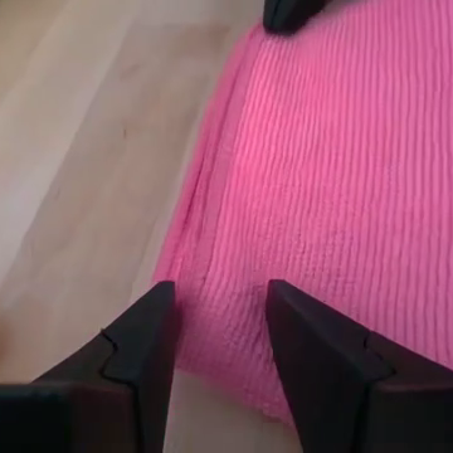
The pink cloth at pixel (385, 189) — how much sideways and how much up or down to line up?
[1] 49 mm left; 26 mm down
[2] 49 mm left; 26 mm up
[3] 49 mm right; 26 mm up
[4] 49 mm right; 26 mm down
3
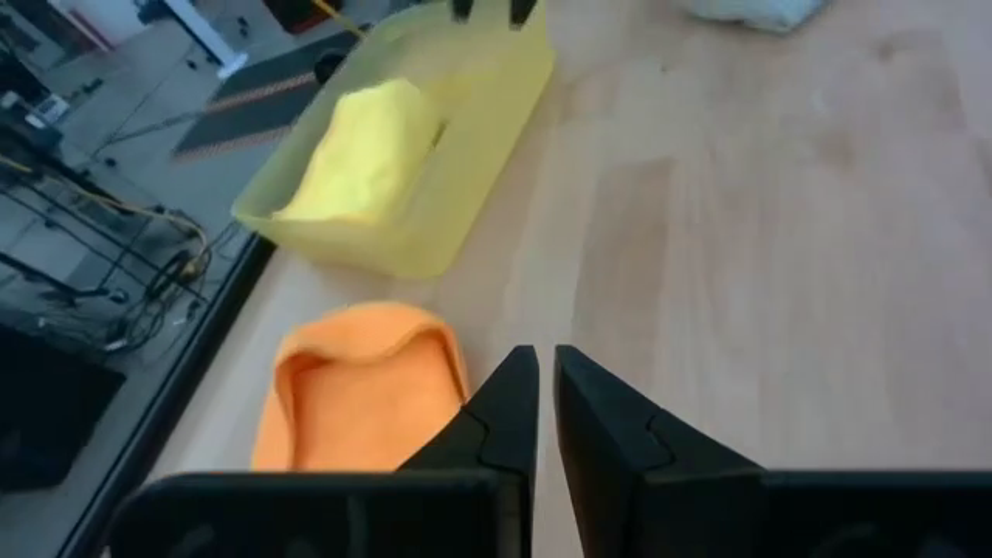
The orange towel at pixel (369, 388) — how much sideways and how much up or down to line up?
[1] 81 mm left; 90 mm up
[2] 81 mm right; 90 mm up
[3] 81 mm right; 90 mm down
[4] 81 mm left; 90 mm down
4
